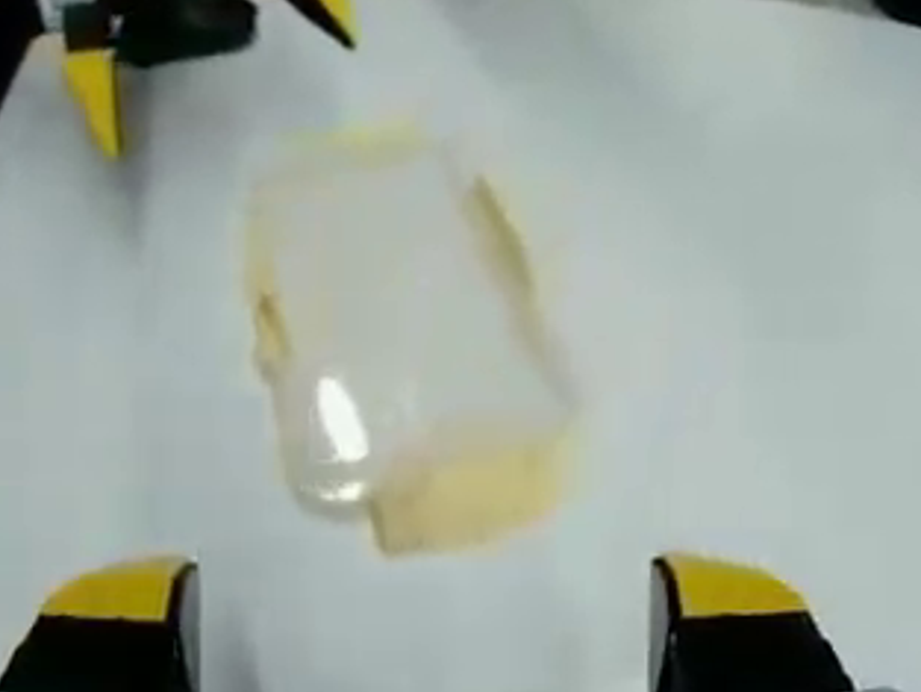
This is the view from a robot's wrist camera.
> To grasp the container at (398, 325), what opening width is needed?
11.6 centimeters
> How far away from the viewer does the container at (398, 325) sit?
24.8 centimeters
